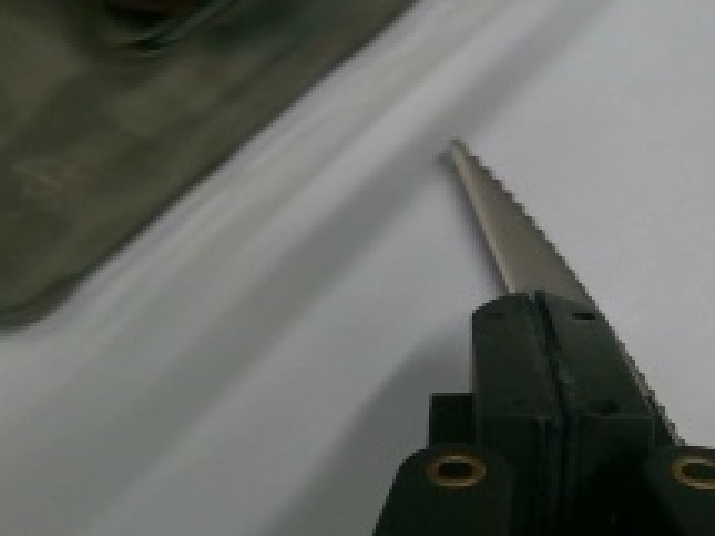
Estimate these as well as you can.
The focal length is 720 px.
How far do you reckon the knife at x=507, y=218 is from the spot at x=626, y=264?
Roughly 2cm.
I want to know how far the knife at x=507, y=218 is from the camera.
Close to 13cm.
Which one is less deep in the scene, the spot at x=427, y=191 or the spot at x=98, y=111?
The spot at x=98, y=111 sits closer.
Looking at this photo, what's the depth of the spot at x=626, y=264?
About 12cm from the camera.
